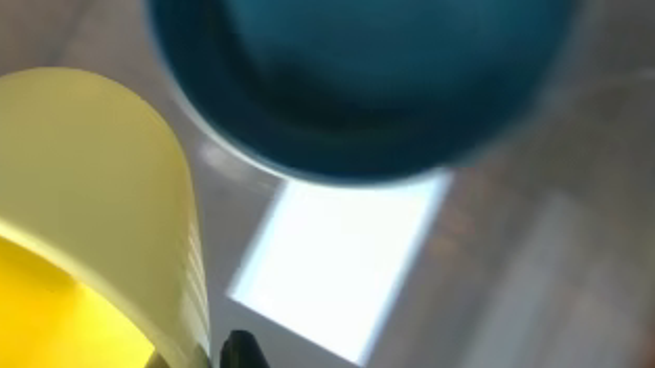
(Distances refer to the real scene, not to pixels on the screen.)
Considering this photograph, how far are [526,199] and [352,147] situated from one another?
0.360 feet

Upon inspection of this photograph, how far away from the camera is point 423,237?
0.357 m

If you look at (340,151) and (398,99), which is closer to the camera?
(340,151)

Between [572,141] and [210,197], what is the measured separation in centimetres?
18.7

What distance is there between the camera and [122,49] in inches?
13.63

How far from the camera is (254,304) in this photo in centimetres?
34.2

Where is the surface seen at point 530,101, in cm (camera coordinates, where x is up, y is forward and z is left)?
(3.2, 27.1, -7.4)

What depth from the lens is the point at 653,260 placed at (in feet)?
1.222

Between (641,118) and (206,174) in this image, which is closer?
(206,174)

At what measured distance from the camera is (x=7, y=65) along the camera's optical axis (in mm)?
338

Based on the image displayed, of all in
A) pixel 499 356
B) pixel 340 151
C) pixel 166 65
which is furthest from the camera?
pixel 499 356

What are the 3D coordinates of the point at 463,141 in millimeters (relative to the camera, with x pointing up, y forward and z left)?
(17, 279, -51)

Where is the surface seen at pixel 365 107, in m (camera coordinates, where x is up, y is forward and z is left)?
(0.036, 0.327, -0.016)

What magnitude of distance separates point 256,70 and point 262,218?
0.076 metres

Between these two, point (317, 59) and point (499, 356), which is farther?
point (499, 356)

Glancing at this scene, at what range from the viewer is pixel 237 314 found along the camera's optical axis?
1.115ft

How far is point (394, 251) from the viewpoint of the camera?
352mm

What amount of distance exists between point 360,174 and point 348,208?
8.7cm

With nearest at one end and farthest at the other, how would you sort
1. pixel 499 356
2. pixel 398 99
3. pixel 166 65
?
1. pixel 166 65
2. pixel 398 99
3. pixel 499 356

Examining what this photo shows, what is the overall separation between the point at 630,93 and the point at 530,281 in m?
0.111

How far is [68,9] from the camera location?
34.5 cm

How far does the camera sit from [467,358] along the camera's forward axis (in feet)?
1.166

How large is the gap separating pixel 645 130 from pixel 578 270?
0.081 meters
